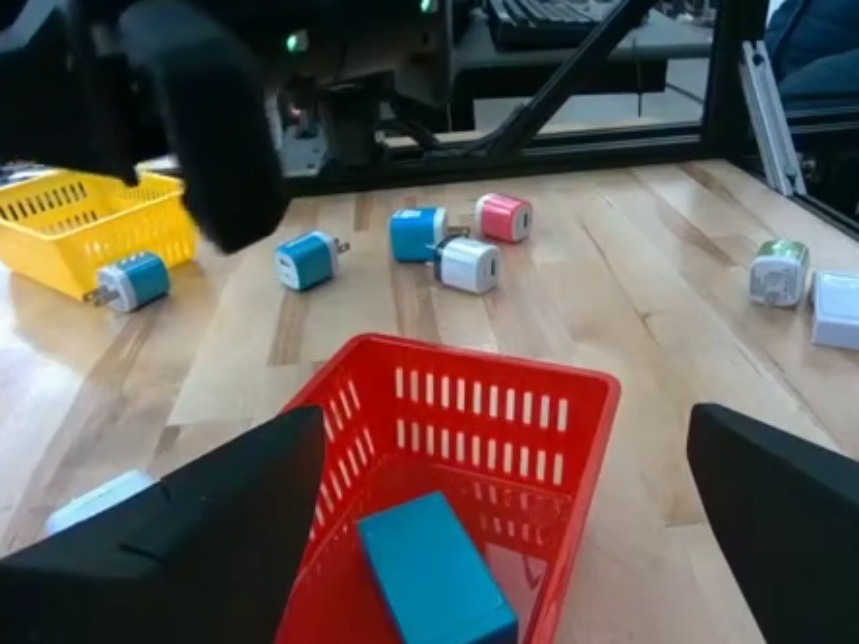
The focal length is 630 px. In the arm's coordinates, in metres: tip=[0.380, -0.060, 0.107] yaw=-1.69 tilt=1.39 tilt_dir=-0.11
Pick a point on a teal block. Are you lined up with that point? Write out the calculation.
Teal block: pixel (438, 573)
Where the gripper would land, going straight down: below the picture
Offset right in the picture ≈ -0.020 m
Offset up in the picture ≈ 0.052 m
Picture right, in the arm's axes = (cos(yaw), sin(yaw)) = (cos(-1.69), sin(-1.69)) = (-0.119, -0.993)
Picture up, in the arm's axes = (-sin(yaw), cos(yaw)) = (0.993, -0.119)
Move = offset right × picture right + offset up × picture up = -0.020 × (-0.119, -0.993) + 0.052 × (0.993, -0.119) = (0.054, 0.014) m
Target = tip + move = (0.380, -0.060) + (0.054, 0.014) = (0.434, -0.046) m
Length of the move = √(0.054² + 0.014²) = 0.056 m
Lined up (within 0.02 m)? 0.056 ≥ 0.02, so no
